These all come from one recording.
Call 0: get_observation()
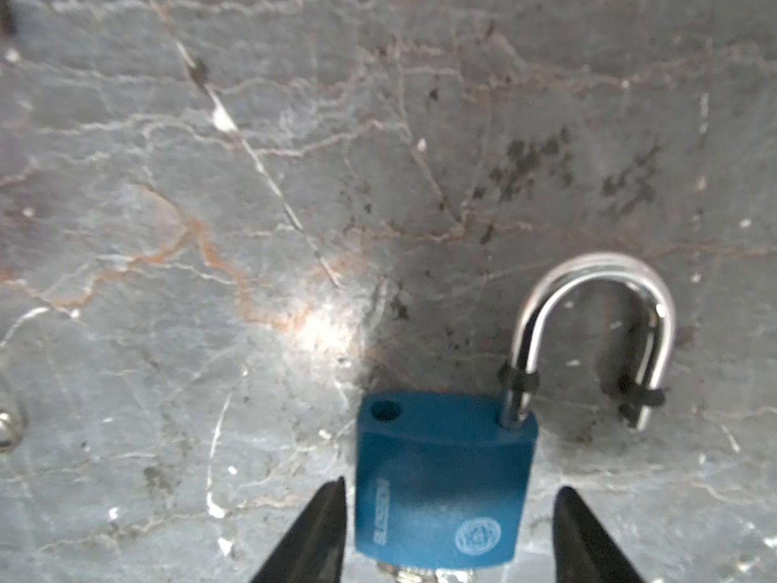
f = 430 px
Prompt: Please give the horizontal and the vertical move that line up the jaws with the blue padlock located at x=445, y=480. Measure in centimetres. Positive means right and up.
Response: 0.0, 1.3

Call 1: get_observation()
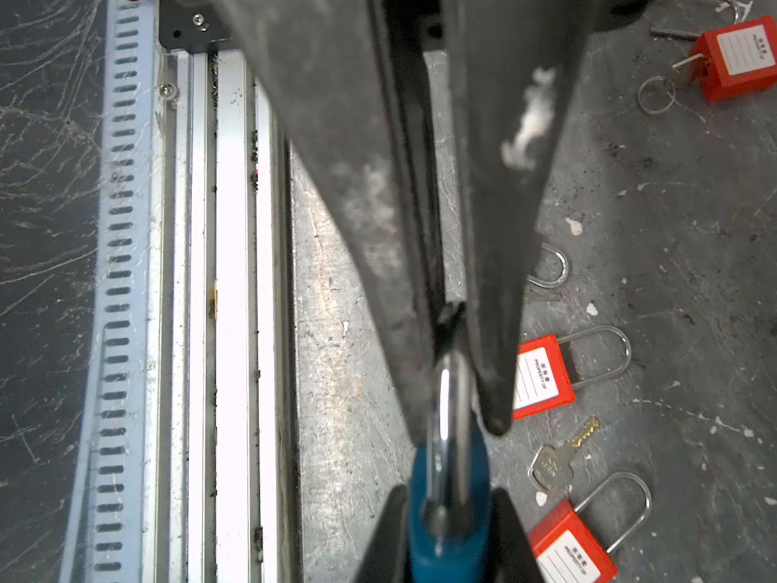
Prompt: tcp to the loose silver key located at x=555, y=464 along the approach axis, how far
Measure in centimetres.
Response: 12.0

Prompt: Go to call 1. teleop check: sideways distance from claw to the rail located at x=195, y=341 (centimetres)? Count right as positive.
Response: -16.7

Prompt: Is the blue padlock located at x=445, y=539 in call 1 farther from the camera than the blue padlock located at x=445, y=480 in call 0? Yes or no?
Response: no

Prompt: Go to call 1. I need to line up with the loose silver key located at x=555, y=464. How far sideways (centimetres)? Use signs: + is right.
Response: 6.8

